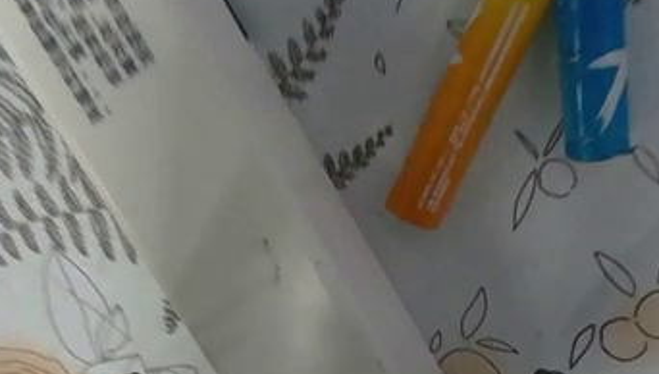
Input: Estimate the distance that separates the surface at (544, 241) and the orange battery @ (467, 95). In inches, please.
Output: Roughly 1.2 inches
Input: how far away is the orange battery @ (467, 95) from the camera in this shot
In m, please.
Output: Roughly 0.136 metres
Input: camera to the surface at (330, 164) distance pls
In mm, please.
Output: Roughly 152 millimetres
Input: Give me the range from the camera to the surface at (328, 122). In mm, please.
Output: Roughly 150 millimetres
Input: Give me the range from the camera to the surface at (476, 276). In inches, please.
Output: Roughly 6.0 inches
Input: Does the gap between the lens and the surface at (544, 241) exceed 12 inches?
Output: No
